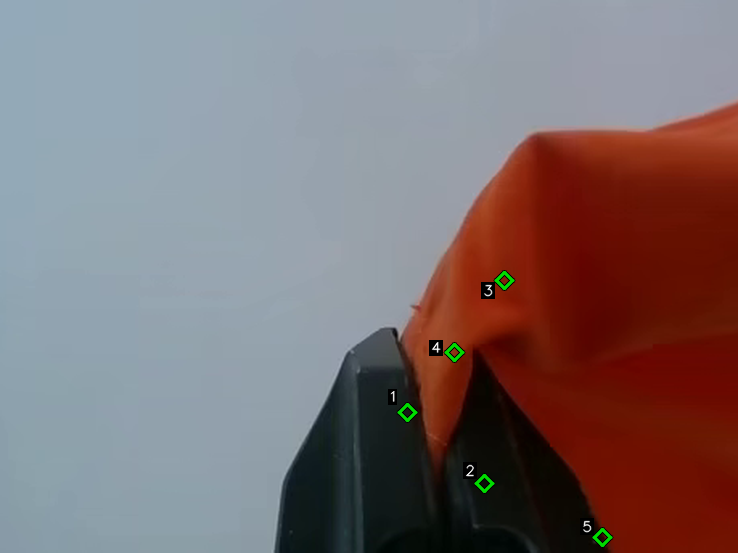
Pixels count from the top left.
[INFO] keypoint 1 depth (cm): 7.0
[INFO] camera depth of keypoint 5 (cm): 6.1
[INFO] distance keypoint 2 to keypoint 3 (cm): 2.6
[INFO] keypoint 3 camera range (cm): 7.9
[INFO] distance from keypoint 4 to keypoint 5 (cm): 2.6
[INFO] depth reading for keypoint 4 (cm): 7.6
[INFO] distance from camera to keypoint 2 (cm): 6.3
